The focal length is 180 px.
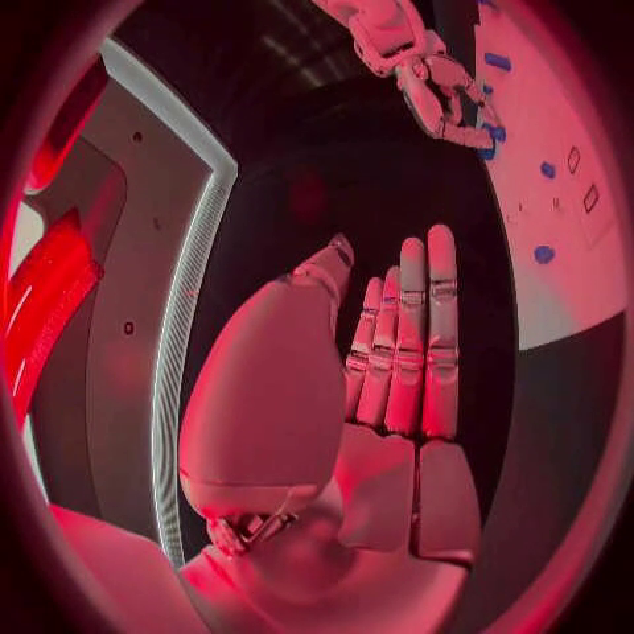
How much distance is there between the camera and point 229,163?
210.7 centimetres
